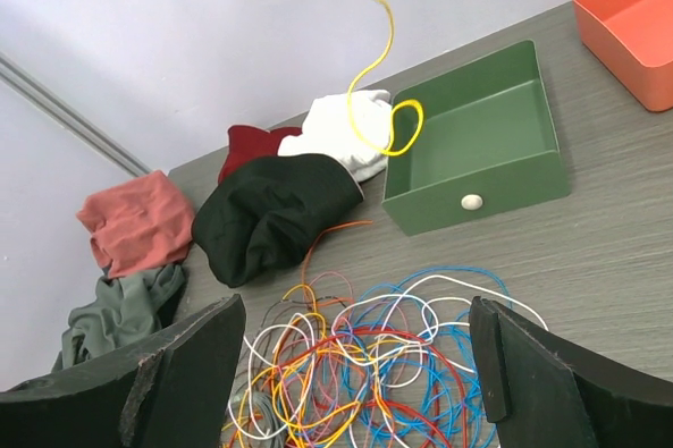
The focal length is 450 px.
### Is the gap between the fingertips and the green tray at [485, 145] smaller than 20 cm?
no

